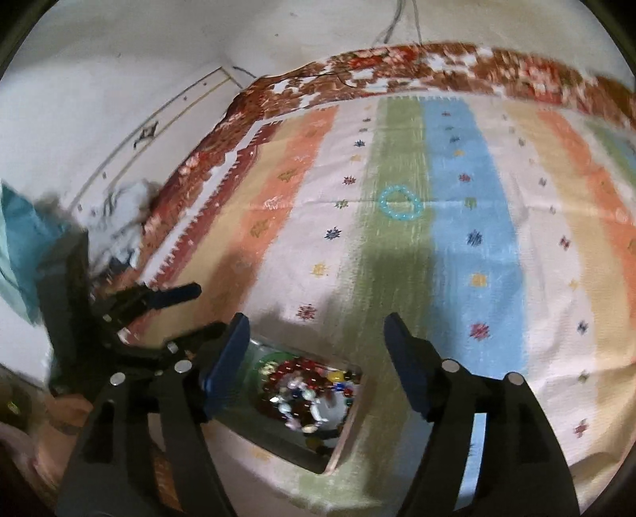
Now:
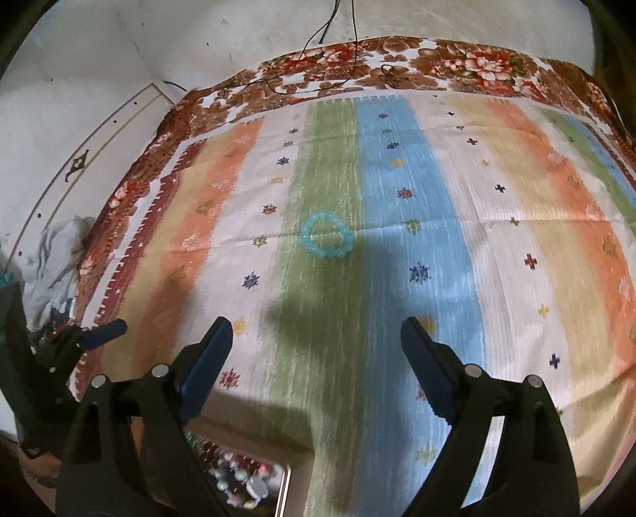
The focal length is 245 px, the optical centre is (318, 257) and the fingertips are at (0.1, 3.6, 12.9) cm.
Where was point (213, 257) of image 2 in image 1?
[295, 214]
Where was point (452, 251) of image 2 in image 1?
[501, 225]
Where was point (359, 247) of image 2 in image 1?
[426, 214]
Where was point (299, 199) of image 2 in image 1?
[375, 174]
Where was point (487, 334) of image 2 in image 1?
[526, 293]
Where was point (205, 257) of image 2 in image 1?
[288, 214]
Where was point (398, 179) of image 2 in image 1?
[459, 167]
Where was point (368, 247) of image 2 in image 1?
[434, 215]
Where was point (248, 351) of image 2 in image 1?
[327, 289]
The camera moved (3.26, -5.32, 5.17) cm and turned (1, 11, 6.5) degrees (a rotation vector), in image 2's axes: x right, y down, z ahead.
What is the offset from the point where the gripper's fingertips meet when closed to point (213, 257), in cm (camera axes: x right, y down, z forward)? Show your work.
Match in image 1: (295, 214)
Lens distortion: small
With the camera's turn undone = (295, 214) rotated by (-1, -11, -6.5) degrees = (242, 223)
Disparity in y = 223 − 257 = -34 px
Pixels from centre = 223 − 257 = -34 px
Depth = (focal length × move down − pixels from centre × move ahead) / disparity = (245 × (-5.32) − (-34) × 5.17) / (-34) = (-1303.4 − (-175.78)) / (-34) = -1127.62 / (-34) = 33.2 cm
Right of the camera ≈ -15.2 cm
Down from the camera ≈ 0.0 cm
Offset = (right, down, depth) − fingertips = (-15.2, 0.0, 33.2) − (0.1, 3.6, 12.9) = (-15.3, -3.6, 20.3) cm
Between the fingers? no
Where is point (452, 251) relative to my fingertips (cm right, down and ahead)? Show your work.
Match in image 1: (501, 225)
Lens distortion: too large to triangulate
Depth by eye ≈ 23.7 cm
Right of the camera ≈ 14.6 cm
Down from the camera ≈ -0.6 cm
Offset = (right, down, depth) − fingertips = (14.6, -0.6, 23.7) − (0.1, 3.6, 12.9) = (14.5, -4.2, 10.8) cm
Between the fingers? no
